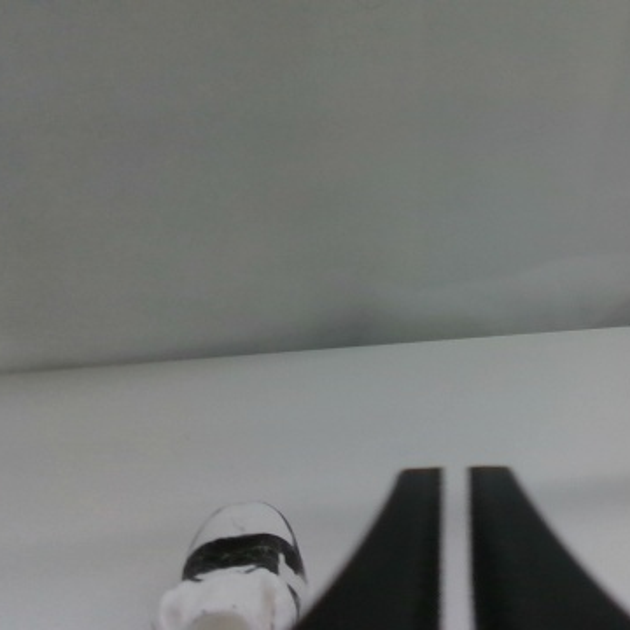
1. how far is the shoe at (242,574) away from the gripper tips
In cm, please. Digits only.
18.1
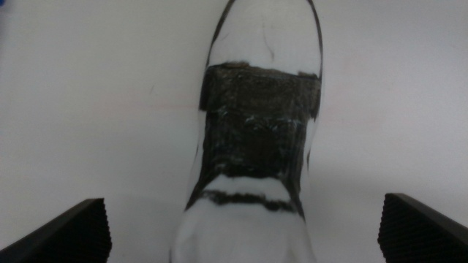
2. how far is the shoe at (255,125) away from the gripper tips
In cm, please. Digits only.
3.5
